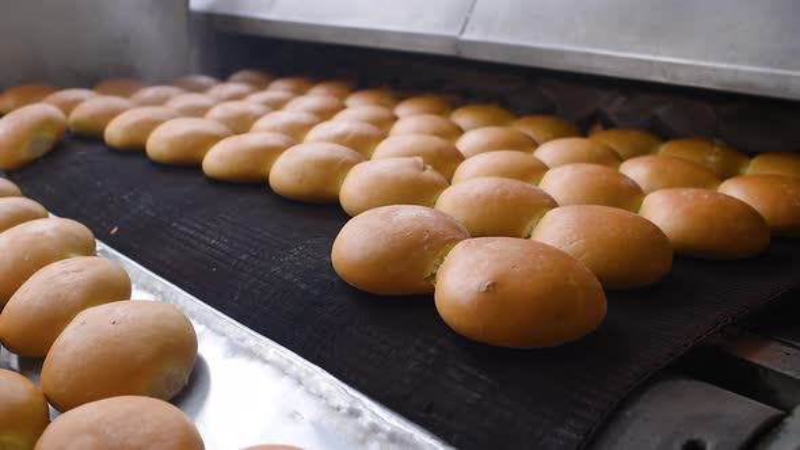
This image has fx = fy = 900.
Q: Report the point-to-point distance between the bread roll at [517, 293] and the surface at [606, 247]. Answer in a sentence.
A: It comes to 0.120 m.
Q: What distance separates the surface at [797, 76] from the surface at [376, 231]? Answer in a sentence.
A: I'd say 0.425 m.
Q: Say the depth of the bread roll at [517, 293]. Answer in a sentence.
A: That's 0.626 m.
Q: Work out how far the surface at [376, 231] is from the camera's viewpoint. Answer in a sentence.
A: Its depth is about 0.717 m.
Q: camera to the surface at [606, 247] distance pls
Tell me briefly.
A: Maybe 0.708 m.
Q: What distance is the surface at [738, 264] from the camera at? Tell me briefly.
A: Close to 0.776 m.
Q: What's the z-distance of the surface at [797, 76] from the camera? Tell me briefly.
A: 0.828 m from the camera.
